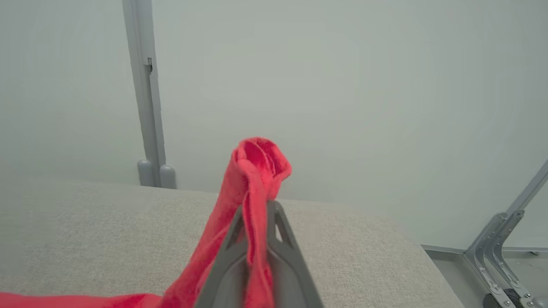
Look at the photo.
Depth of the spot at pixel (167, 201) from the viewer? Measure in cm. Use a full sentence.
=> Looking through the camera, the spot at pixel (167, 201) is about 36.8 centimeters away.
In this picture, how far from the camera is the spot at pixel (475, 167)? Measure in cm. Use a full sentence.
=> Seen from the camera, the spot at pixel (475, 167) lies at a depth of 70.5 centimeters.
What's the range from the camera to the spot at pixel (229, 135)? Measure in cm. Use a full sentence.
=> The camera is separated from the spot at pixel (229, 135) by 65.2 centimeters.
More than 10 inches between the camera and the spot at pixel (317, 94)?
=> yep
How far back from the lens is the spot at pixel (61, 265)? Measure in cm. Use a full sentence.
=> From the viewpoint of this photo, the spot at pixel (61, 265) is 23.2 centimeters away.
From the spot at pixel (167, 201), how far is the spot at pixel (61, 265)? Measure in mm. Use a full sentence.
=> The distance from the spot at pixel (167, 201) to the spot at pixel (61, 265) is 154 millimeters.
